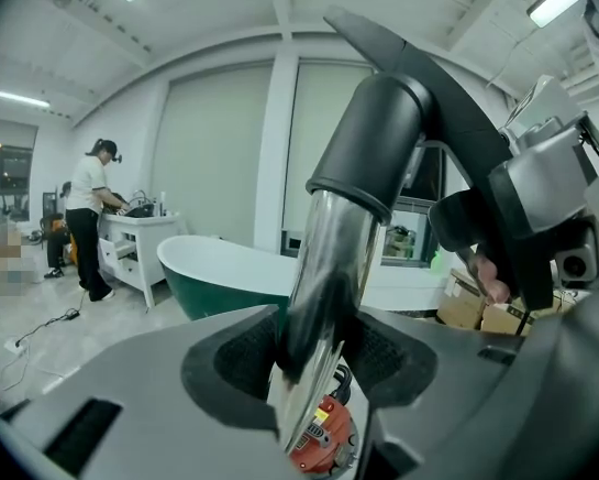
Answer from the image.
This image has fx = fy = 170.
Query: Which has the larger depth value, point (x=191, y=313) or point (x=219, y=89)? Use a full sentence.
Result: Between point (x=191, y=313) and point (x=219, y=89), the greater distance from the camera belongs to point (x=219, y=89).
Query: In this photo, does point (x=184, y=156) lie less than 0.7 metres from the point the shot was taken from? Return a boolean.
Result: False
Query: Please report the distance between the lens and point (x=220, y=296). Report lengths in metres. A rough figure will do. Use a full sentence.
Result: Looking through the camera, point (x=220, y=296) is about 0.8 metres away.
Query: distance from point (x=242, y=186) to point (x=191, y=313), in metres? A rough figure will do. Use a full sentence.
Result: The real-world distance between point (x=242, y=186) and point (x=191, y=313) is approximately 1.1 metres.
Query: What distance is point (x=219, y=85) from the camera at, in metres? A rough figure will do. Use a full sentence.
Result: Point (x=219, y=85) sits 1.3 metres from the camera.
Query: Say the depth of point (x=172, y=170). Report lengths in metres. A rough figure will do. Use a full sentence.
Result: Point (x=172, y=170) sits 1.5 metres from the camera.
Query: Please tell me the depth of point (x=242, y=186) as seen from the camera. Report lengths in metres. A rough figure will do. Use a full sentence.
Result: The estimated depth of point (x=242, y=186) from the camera is 1.5 metres.
